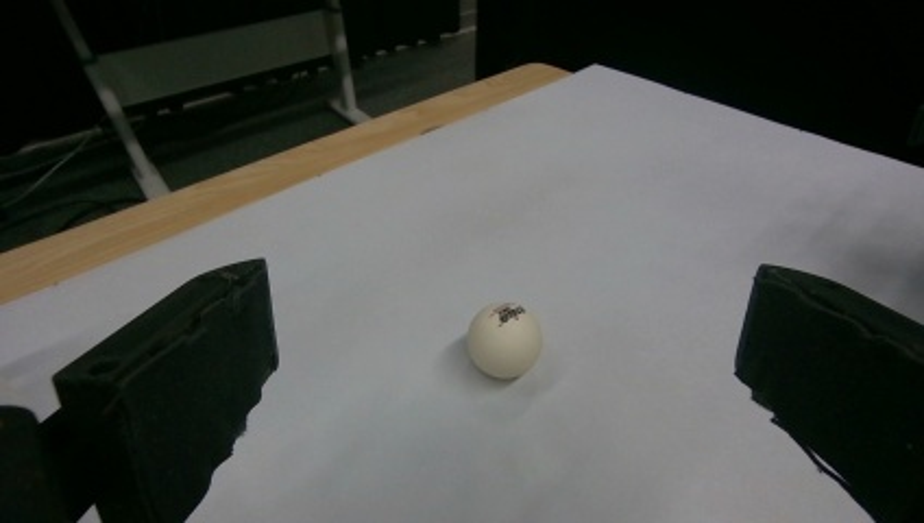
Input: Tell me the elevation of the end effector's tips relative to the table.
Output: The tips are 5.5 in up.
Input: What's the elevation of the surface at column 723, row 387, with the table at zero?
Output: It's 0.0 in up.
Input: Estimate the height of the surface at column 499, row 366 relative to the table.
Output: It's 0.9 in up.
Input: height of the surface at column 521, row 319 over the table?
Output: It's 1.5 in up.
